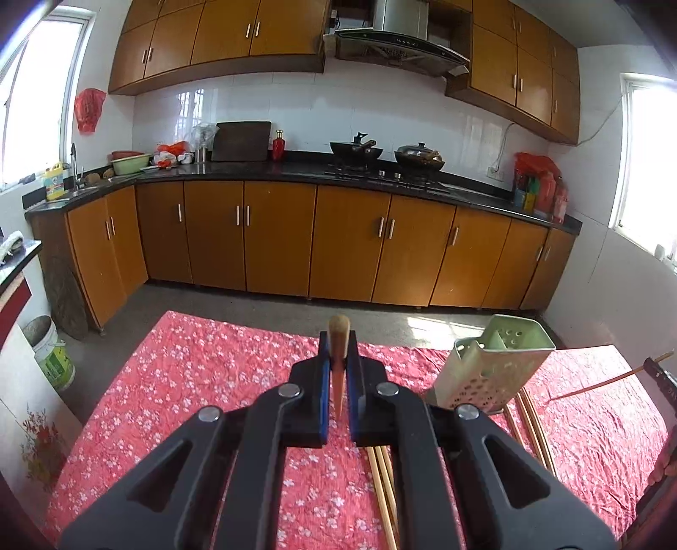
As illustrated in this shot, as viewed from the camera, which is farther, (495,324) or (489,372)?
(495,324)

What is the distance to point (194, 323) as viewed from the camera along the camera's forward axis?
0.404m

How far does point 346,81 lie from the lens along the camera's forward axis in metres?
1.424

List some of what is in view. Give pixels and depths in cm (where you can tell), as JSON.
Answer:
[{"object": "wooden chopstick", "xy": [339, 339], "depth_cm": 10.2}, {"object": "white bucket", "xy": [51, 352]}, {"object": "red floral cloth", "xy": [191, 381], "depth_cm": 30.1}, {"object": "pale green perforated utensil holder", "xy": [487, 369], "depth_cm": 24.4}]

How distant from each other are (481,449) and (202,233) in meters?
1.552

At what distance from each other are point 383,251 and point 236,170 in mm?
943

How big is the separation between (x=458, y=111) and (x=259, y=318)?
1.986m

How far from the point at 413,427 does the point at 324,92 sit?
191.9cm

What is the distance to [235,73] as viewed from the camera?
131.9cm

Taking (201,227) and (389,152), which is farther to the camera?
(389,152)

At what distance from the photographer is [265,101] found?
1.479 metres

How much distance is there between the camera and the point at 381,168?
1.480 m

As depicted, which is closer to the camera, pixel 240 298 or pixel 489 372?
pixel 489 372

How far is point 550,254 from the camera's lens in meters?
1.408

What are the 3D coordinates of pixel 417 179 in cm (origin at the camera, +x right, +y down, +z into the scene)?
(48.9, -58.9, 145.8)

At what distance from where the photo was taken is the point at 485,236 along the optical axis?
4.479ft

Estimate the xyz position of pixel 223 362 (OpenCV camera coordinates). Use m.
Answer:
(-0.169, 0.128, 0.345)

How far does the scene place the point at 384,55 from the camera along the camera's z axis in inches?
45.50
